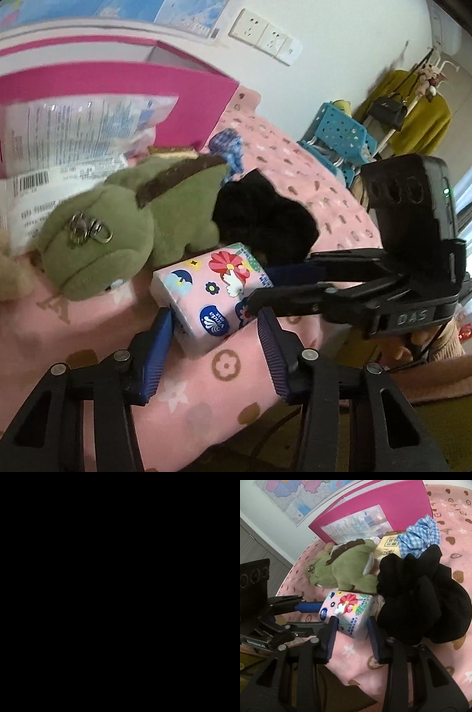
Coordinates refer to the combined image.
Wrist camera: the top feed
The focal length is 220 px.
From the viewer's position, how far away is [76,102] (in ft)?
0.36

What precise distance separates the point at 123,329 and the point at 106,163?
136 millimetres

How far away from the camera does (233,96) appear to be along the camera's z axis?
495 millimetres

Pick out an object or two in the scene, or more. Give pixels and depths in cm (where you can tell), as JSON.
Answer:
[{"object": "open pink box", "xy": [88, 87], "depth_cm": 11.7}, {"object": "clear printed plastic packet", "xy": [81, 134]}]

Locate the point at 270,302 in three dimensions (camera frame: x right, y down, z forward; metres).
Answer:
(0.020, 0.038, 0.124)

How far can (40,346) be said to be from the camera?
0.250ft

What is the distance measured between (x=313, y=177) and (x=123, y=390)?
16.92 inches

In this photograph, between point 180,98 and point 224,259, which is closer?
point 224,259

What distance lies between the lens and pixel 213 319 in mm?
115

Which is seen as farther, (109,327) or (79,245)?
(109,327)

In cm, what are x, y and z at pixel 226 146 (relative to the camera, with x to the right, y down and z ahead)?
(-0.8, -8.8, 20.9)

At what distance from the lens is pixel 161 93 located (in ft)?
0.56

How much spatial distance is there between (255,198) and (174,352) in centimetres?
13.5

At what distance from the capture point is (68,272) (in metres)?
0.08

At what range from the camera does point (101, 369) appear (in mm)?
58

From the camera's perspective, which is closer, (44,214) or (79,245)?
(79,245)

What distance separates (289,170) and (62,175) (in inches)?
13.32

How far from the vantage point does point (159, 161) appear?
0.437 feet
